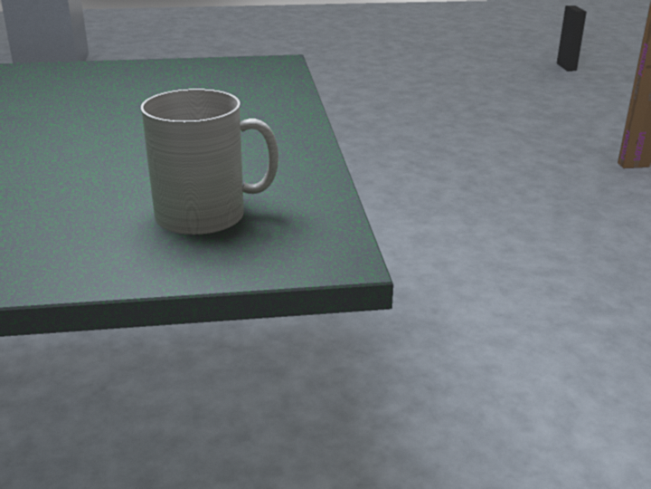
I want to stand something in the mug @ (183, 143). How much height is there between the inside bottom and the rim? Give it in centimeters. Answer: 11.5 centimetres
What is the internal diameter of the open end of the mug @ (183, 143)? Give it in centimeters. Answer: 9.1 centimetres
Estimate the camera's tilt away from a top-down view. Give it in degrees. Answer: 61°
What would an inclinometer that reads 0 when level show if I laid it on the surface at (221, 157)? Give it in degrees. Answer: 90°
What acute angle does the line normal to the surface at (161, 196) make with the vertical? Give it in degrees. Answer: 89°
